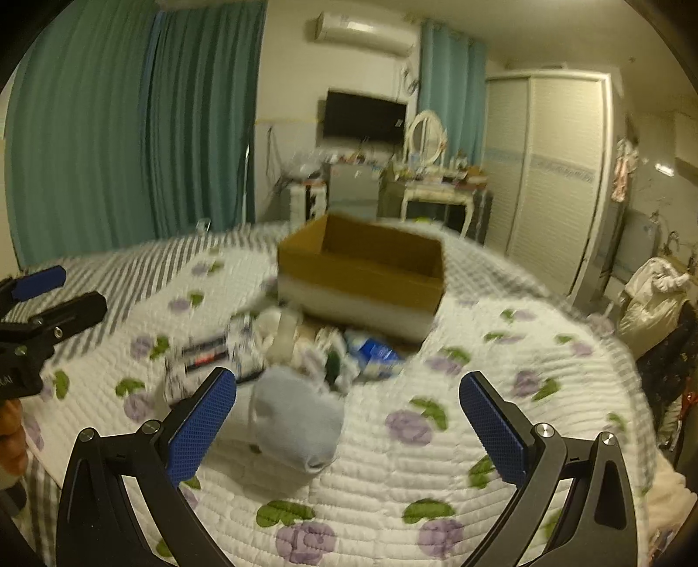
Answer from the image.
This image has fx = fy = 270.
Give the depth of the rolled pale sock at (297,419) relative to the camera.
about 19 centimeters
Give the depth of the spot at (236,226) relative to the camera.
about 208 centimeters
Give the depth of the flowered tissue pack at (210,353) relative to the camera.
about 24 centimeters
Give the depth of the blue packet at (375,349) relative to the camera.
about 31 centimeters
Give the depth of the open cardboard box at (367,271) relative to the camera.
about 31 centimeters
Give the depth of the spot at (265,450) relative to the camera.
about 18 centimeters
